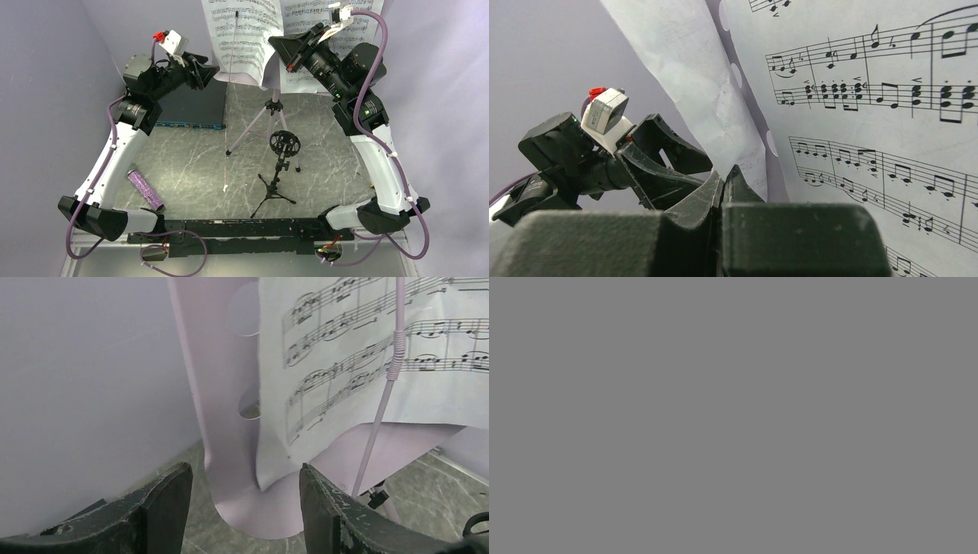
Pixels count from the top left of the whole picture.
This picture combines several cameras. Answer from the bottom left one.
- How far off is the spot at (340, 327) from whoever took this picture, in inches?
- About 5.7 inches.
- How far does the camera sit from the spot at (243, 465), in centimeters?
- Close to 17.0 centimeters.
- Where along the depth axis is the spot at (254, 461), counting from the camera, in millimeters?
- It's 168 millimeters away.
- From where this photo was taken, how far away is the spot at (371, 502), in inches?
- I'd estimate 14.3 inches.
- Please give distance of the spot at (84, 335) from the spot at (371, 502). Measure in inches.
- ~17.7 inches
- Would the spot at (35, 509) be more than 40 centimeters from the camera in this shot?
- Yes
